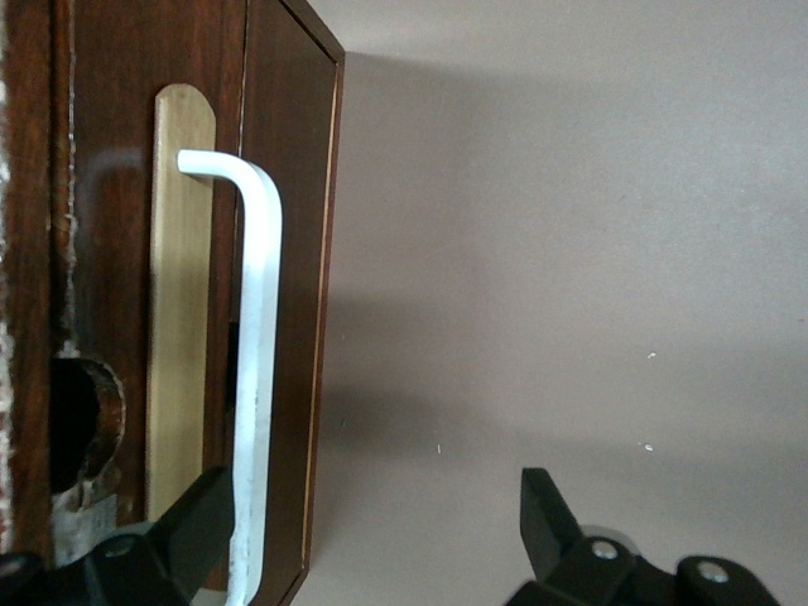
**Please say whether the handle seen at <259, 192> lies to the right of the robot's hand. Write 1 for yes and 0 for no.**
0

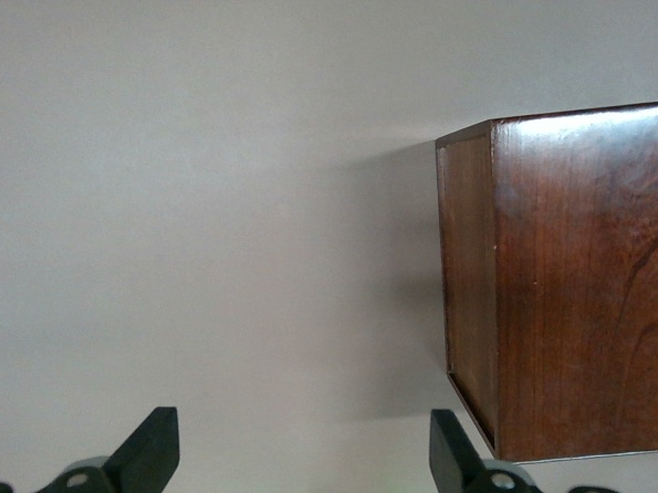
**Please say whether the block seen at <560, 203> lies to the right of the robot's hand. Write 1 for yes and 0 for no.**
1

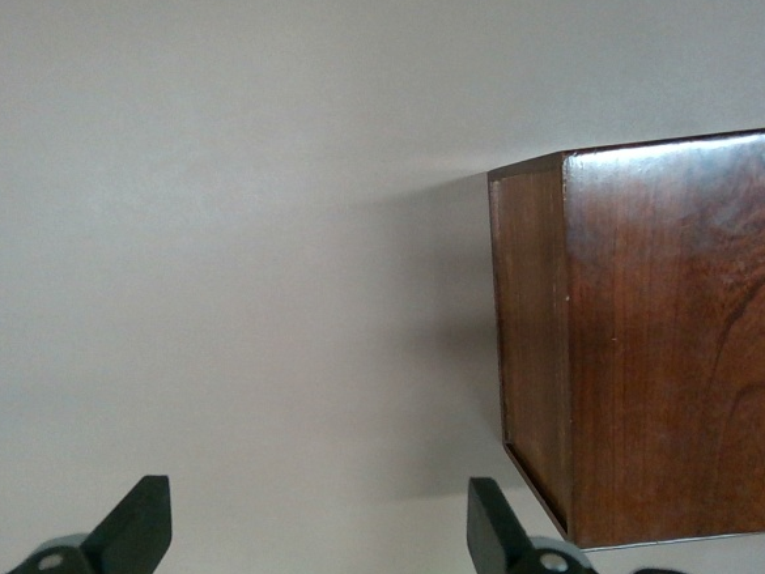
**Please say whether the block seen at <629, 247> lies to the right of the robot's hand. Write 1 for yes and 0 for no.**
1

